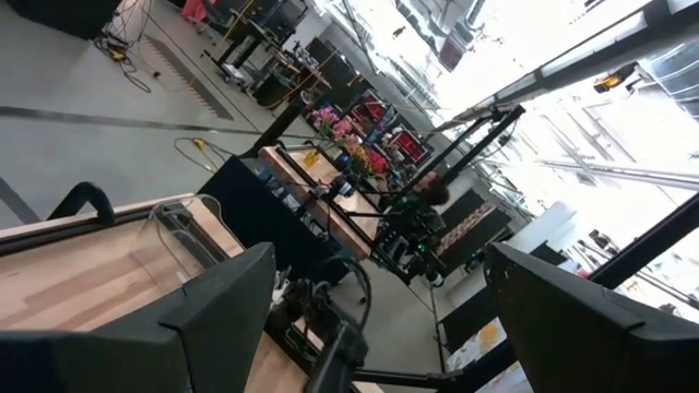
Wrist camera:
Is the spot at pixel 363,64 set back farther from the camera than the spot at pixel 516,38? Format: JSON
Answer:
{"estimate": true}
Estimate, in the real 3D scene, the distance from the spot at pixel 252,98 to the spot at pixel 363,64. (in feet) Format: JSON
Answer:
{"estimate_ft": 6.1}
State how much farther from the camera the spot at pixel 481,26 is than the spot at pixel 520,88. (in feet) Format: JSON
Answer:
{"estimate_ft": 4.0}
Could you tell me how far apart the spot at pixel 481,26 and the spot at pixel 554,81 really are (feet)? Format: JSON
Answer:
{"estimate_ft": 7.1}
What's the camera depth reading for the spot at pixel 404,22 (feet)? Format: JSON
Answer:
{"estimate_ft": 16.1}
